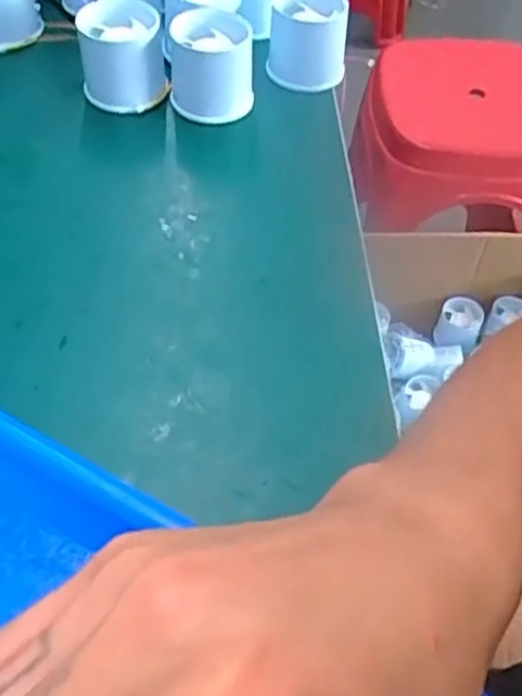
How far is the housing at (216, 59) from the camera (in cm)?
50.4
